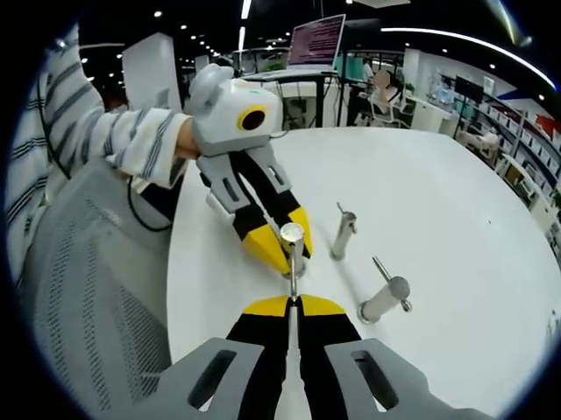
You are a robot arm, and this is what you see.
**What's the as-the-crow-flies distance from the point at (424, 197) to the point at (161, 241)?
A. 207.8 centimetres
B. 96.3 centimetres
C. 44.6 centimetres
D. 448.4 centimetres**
C

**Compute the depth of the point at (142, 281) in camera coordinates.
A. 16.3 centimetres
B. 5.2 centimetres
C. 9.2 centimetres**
A

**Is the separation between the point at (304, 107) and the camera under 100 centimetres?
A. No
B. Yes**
A

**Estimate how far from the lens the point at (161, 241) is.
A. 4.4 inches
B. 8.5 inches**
B

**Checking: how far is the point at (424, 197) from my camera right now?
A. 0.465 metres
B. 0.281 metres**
B

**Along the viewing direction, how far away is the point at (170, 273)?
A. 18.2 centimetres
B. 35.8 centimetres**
A

